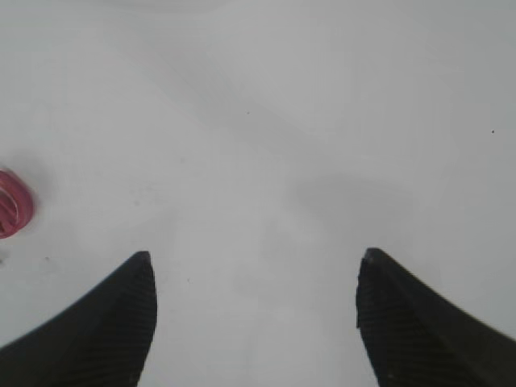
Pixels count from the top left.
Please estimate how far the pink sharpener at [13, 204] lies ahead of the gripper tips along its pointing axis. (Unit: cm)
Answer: 13.0
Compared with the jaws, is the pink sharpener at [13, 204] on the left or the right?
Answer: left
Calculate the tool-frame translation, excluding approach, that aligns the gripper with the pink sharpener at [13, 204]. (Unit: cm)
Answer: left by 15.3, down by 4.8
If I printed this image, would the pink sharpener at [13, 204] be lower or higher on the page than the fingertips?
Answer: higher
